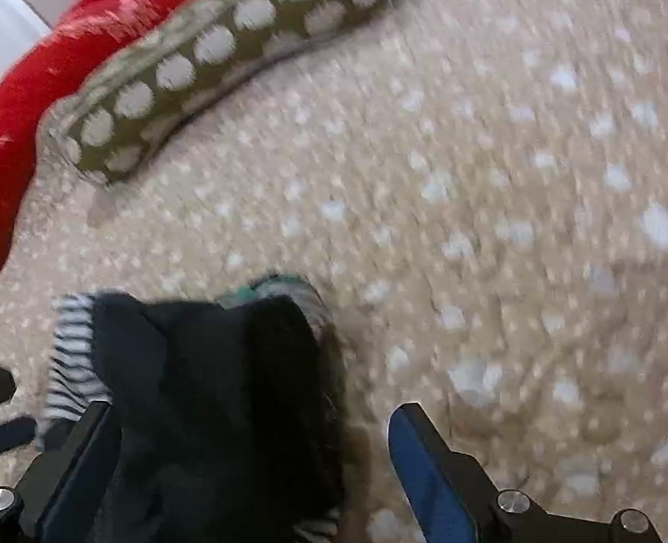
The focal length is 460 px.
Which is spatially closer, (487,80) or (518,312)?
(518,312)

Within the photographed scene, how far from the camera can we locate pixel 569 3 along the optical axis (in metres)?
0.237

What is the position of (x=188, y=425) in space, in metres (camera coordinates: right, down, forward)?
(-0.046, 0.050, 0.135)

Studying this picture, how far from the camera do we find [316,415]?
0.474 ft

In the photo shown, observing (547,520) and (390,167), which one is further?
(390,167)

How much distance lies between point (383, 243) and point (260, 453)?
0.372 feet

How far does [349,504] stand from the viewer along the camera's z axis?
0.141m

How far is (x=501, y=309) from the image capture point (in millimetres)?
160

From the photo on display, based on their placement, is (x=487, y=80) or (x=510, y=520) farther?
(x=487, y=80)

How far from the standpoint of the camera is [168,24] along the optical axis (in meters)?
0.489

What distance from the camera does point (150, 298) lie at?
0.915 feet

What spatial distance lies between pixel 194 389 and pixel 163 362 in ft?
0.058

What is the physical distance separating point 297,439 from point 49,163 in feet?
2.206

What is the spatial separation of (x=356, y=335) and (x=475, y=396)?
0.190 feet

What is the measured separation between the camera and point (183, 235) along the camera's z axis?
31.0 centimetres

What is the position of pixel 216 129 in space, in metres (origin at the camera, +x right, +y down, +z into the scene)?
(-0.109, -0.137, 0.412)

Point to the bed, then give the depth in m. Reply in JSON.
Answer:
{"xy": [596, 191], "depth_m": 0.164}

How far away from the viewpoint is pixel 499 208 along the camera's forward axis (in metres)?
0.184

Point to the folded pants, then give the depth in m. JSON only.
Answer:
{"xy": [204, 444], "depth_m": 0.131}
